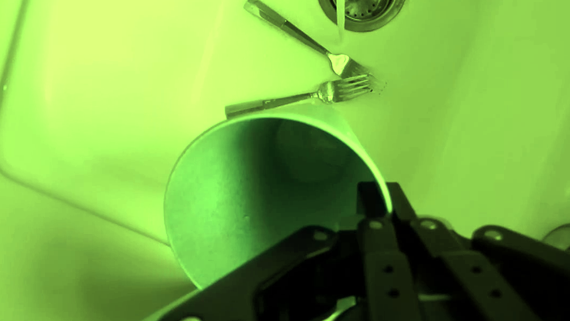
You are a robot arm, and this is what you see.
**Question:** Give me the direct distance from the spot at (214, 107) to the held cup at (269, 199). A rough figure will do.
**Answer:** Approx. 316 mm

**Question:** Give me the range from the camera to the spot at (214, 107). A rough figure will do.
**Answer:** Approx. 511 mm

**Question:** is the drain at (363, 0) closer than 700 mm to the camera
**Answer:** Yes

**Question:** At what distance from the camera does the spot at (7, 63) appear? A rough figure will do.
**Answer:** Approx. 345 mm

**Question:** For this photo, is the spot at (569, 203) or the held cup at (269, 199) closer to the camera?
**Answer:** The held cup at (269, 199)

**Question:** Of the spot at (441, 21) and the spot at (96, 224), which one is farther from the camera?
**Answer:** The spot at (441, 21)

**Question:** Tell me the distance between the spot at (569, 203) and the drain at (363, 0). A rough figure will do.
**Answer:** Approx. 332 mm

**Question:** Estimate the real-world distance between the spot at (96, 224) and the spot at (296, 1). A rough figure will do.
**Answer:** Approx. 346 mm

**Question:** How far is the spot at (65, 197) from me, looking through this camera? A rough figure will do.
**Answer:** Approx. 345 mm

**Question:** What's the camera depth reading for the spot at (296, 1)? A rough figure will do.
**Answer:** Approx. 499 mm

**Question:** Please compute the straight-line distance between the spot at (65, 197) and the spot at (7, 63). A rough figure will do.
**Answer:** Approx. 122 mm

